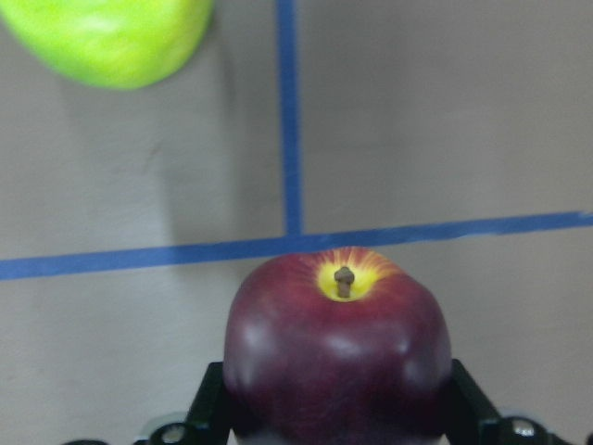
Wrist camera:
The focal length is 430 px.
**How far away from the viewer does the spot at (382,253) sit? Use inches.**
10.4 inches

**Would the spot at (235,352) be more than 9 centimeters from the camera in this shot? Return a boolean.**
true

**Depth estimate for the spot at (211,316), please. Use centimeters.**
25.0 centimeters

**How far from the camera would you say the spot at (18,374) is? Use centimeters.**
23.3 centimeters

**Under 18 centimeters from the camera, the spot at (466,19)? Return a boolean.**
false

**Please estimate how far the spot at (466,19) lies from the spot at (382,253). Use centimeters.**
15.0 centimeters

